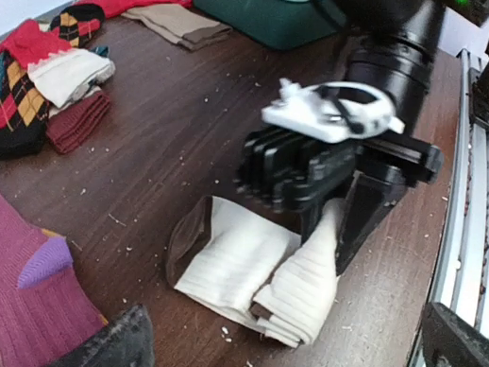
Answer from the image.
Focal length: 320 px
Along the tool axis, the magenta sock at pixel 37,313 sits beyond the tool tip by 2.8cm.
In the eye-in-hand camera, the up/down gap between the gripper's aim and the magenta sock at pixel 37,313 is 6.6cm down.
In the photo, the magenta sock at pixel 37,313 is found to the left of the gripper.
